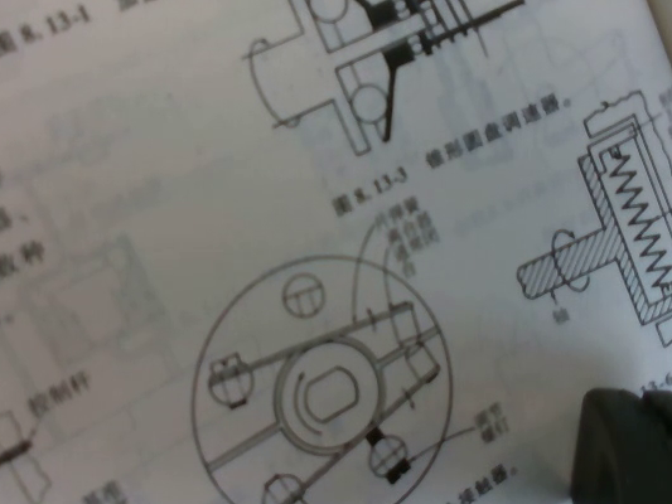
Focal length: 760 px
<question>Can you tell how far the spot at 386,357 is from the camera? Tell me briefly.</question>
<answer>4.4 inches, roughly.</answer>
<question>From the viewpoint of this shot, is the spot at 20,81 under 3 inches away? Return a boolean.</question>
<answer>False</answer>
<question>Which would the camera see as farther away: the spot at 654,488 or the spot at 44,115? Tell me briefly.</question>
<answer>The spot at 44,115 is further away.</answer>
